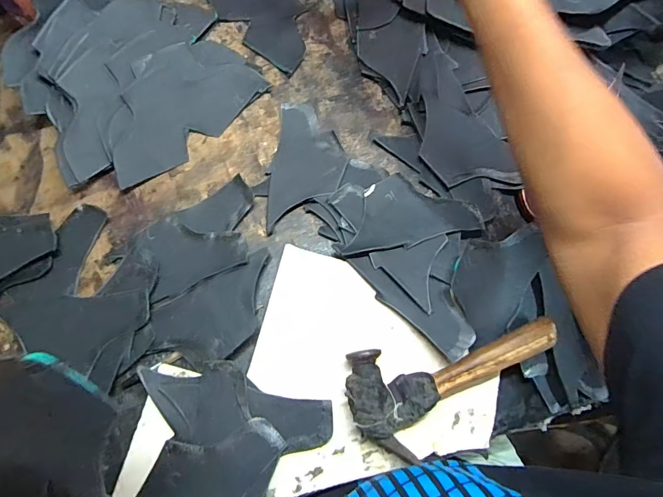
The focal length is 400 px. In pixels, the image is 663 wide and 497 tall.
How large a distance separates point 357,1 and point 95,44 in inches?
11.55

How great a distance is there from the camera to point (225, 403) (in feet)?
1.119

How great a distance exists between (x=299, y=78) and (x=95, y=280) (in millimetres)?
312

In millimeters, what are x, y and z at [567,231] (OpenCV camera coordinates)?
(178, -13, 303)

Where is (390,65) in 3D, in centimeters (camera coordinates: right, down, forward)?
(6.7, -20.8, 45.5)

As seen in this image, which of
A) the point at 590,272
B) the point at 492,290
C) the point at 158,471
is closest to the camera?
the point at 590,272

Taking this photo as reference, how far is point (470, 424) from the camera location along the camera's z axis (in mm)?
350

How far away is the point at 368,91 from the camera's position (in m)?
0.469

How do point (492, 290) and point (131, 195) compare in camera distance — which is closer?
point (492, 290)

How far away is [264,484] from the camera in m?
0.325

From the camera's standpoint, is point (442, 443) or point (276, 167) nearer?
point (442, 443)

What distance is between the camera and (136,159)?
1.391ft

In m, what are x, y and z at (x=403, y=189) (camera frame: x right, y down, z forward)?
(0.075, -0.062, 0.419)

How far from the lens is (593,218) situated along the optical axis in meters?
0.283

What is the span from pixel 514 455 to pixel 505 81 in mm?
396

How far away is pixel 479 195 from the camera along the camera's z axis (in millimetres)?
426

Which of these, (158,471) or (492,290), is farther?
(492,290)

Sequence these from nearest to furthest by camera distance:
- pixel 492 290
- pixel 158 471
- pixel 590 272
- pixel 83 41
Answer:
pixel 590 272 → pixel 158 471 → pixel 492 290 → pixel 83 41

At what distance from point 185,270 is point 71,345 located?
12.2 centimetres

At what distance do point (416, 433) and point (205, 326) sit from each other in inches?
8.36

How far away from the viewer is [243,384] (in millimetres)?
346

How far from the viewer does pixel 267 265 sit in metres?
0.404

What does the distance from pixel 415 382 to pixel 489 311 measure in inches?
3.81
